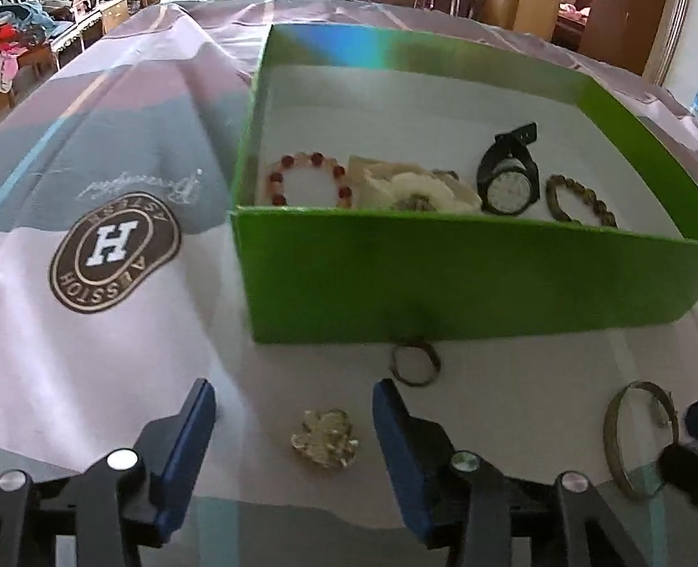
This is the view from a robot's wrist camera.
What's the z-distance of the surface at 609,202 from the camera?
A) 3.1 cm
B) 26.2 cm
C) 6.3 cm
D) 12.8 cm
B

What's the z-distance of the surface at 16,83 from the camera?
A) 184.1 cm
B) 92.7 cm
A

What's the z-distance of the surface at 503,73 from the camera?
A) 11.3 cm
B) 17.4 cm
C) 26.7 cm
C

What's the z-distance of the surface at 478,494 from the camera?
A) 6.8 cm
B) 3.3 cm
A

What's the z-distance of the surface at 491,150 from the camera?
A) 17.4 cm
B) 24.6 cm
B

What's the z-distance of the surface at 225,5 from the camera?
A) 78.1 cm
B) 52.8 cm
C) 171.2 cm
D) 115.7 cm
B

